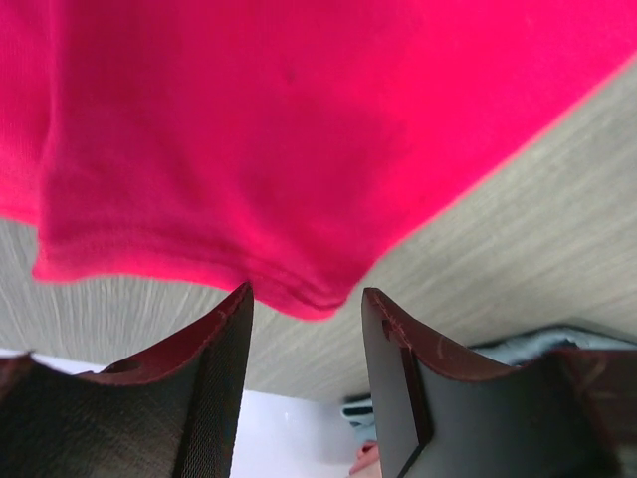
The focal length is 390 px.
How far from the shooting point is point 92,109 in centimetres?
9.6

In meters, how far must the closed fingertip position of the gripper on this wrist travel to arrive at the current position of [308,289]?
0.009

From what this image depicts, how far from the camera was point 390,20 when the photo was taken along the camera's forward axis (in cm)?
7.6

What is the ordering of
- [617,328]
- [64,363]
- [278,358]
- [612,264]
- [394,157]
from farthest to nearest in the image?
1. [64,363]
2. [278,358]
3. [617,328]
4. [612,264]
5. [394,157]

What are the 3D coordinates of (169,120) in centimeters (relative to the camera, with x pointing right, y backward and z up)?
(-3.9, -10.0, 3.1)

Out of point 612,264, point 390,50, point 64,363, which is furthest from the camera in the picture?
point 64,363

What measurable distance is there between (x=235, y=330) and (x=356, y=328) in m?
0.114

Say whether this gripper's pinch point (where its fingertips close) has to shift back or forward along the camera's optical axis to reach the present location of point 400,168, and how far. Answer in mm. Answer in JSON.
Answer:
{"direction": "back", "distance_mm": 40}

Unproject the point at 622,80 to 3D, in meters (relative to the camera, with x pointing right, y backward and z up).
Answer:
(0.068, -0.087, 0.036)

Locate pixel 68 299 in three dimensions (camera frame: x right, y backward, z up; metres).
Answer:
(-0.130, -0.201, -0.030)

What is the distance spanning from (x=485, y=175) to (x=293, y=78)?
5.7cm

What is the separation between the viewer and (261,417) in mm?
382

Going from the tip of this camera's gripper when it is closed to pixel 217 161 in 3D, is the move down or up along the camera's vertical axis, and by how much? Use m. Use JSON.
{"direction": "up", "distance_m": 0.041}

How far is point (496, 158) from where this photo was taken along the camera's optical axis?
0.099m

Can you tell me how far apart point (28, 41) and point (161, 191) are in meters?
0.047

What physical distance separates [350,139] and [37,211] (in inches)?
4.20

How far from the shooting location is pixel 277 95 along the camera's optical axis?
9.3 cm

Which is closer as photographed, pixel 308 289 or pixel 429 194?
pixel 429 194

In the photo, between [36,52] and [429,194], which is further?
[429,194]

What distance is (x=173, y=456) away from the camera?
0.066m

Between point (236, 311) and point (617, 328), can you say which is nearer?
point (236, 311)

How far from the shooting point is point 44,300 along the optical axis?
0.668 feet

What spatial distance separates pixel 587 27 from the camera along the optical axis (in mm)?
72

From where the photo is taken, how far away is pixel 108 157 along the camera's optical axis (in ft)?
0.353

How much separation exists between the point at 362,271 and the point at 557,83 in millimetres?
92

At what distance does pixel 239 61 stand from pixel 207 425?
3.12 inches

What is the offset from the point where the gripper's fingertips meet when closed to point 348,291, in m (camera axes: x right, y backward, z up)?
(0.016, -0.018, -0.003)
